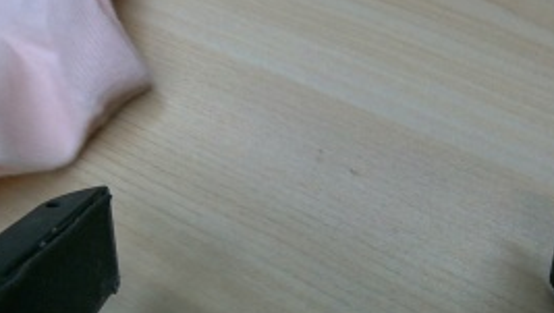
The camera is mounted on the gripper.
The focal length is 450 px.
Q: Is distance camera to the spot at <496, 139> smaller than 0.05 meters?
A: No
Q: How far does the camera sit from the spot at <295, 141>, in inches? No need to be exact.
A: 5
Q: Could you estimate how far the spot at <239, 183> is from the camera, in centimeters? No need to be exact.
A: 12
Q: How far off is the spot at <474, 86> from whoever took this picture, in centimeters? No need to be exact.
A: 13
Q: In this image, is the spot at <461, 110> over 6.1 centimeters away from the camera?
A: Yes
